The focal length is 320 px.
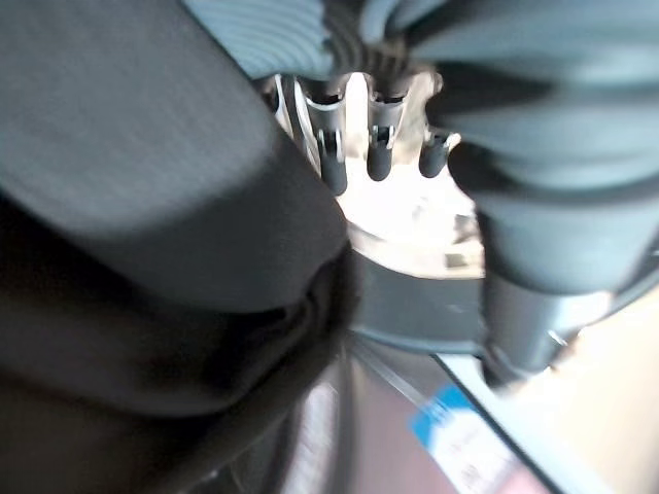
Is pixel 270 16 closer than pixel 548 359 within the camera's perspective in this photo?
Yes

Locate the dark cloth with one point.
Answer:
(155,206)

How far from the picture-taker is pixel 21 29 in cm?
5.1

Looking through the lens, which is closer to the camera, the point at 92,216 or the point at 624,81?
the point at 624,81

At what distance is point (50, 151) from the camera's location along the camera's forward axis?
6.4 centimetres

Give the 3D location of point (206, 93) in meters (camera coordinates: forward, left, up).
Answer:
(0.071, 0.029, 0.038)

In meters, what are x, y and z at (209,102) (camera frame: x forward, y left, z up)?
(0.072, 0.029, 0.037)

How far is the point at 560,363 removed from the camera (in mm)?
97

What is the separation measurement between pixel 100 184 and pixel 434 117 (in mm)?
72

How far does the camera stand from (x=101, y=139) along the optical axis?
66 millimetres

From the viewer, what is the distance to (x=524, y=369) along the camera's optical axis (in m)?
0.099

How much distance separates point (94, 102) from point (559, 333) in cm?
12.0

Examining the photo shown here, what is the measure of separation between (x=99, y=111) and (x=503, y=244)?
3.53 inches

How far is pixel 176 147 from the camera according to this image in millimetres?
73

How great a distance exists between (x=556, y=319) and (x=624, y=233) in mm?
29

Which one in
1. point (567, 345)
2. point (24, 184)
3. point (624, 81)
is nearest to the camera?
point (624, 81)

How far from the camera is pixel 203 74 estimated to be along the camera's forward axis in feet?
0.228

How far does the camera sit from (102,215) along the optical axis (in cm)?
7.4
